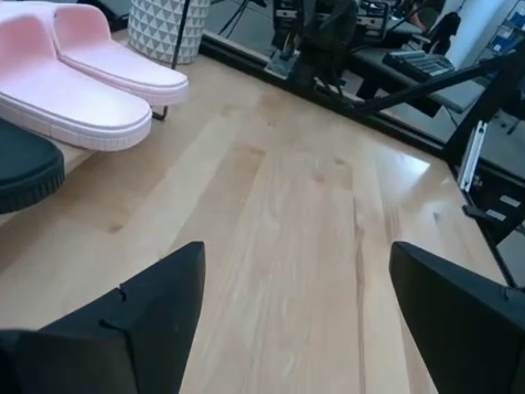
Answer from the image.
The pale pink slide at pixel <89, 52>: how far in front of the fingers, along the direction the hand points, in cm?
33 cm.
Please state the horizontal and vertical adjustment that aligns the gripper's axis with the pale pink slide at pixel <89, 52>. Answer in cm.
The gripper should go 21 cm left and 7 cm up.
